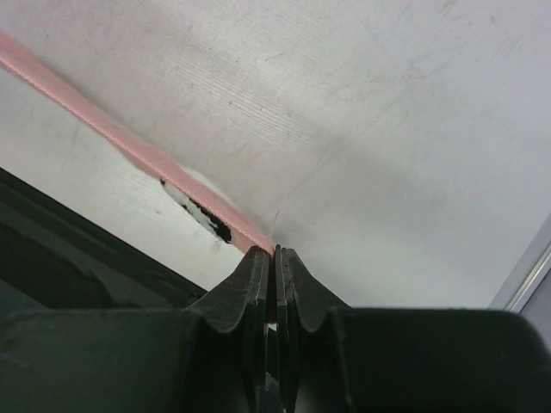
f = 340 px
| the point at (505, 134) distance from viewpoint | 0.395 m |
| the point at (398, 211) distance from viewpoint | 0.412 m |
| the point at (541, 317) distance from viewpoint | 0.414 m |
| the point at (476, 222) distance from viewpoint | 0.407 m |
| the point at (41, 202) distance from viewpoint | 0.444 m |
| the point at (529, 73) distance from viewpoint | 0.388 m |
